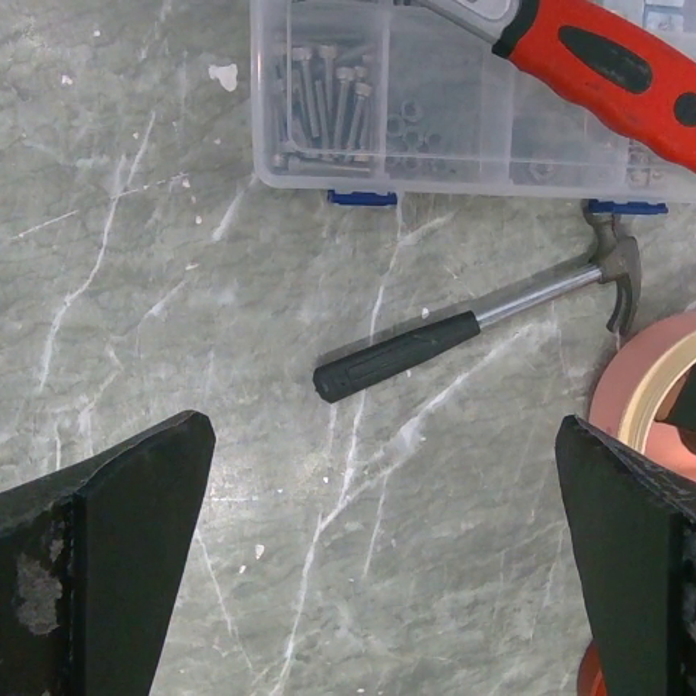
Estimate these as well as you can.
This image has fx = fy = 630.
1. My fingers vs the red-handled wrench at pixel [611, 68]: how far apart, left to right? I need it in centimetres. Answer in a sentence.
The arm's lateral step to align the jaws with the red-handled wrench at pixel [611, 68] is 8.1 cm right.
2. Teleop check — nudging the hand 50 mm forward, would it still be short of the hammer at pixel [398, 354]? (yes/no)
Yes.
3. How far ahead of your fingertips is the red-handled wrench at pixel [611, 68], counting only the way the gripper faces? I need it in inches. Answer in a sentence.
The forward offset of the red-handled wrench at pixel [611, 68] from the gripper's fingertips along the tool axis is 5.9 in.
